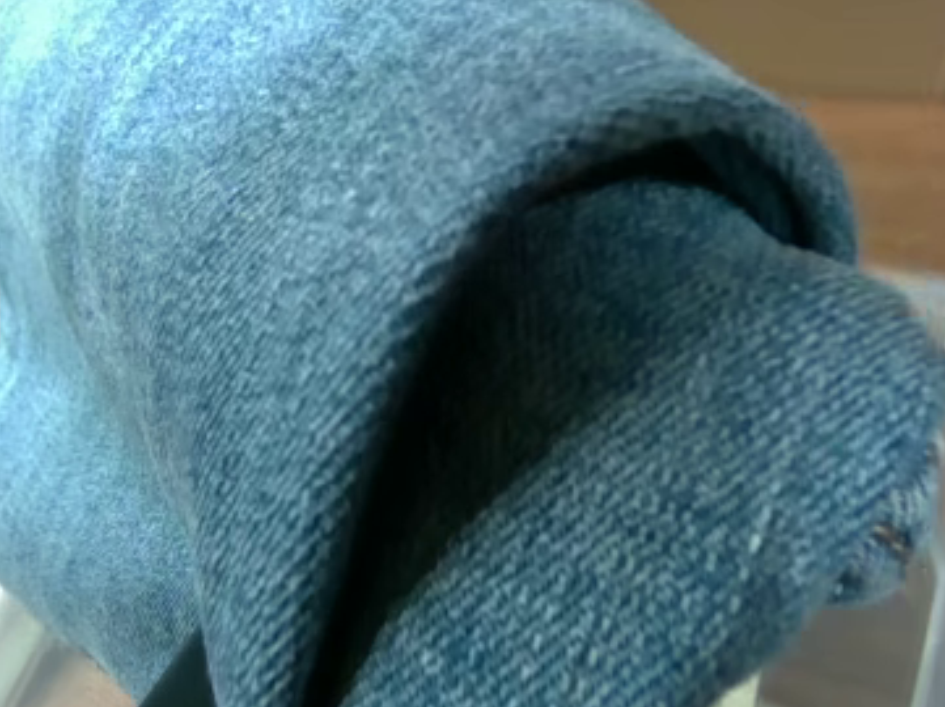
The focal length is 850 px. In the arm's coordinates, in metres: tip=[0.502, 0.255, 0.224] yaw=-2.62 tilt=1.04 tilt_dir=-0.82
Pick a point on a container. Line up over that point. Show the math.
Container: at (943, 674)
Where the gripper would land: (414, 594)
Gap right in the image ≈ 0.083 m
Gap up in the image ≈ 0.017 m (measured in the arm's xy plane; from this camera angle, the point appears below the landing spot)
Image right, in the arm's axes = (cos(yaw), sin(yaw)) = (cos(-2.62), sin(-2.62)) = (-0.867, -0.498)
Image up, in the arm's axes = (-sin(yaw), cos(yaw)) = (0.498, -0.867)
Move = gap right · image right + gap up · image up = 0.083 · (-0.867, -0.498) + 0.017 · (0.498, -0.867) = (-0.063, -0.056) m
New position = tip + move = (0.502, 0.255) + (-0.063, -0.056) = (0.439, 0.199) m
Length of the move = √((-0.063)² + (-0.056)²) = 0.084 m
Lined up before the move (within 0.02 m)? 0.084 ≥ 0.02, so no
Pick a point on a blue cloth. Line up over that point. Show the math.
Blue cloth: at (451, 401)
Where the gripper would land: (414, 594)
Gap right in the image ≈ 0.017 m
Gap up in the image ≈ 0.007 m
Image right, in the arm's axes = (cos(yaw), sin(yaw)) = (cos(-2.62), sin(-2.62)) = (-0.867, -0.498)
Image up, in the arm's axes = (-sin(yaw), cos(yaw)) = (0.498, -0.867)
Move = gap right · image right + gap up · image up = 0.017 · (-0.867, -0.498) + 0.007 · (0.498, -0.867) = (-0.011, -0.015) m
New position = tip + move = (0.502, 0.255) + (-0.011, -0.015) = (0.491, 0.240) m
Length of the move = √((-0.011)² + (-0.015)²) = 0.019 m
Lined up before the move (within 0.02 m)? 0.019 < 0.02, so yes
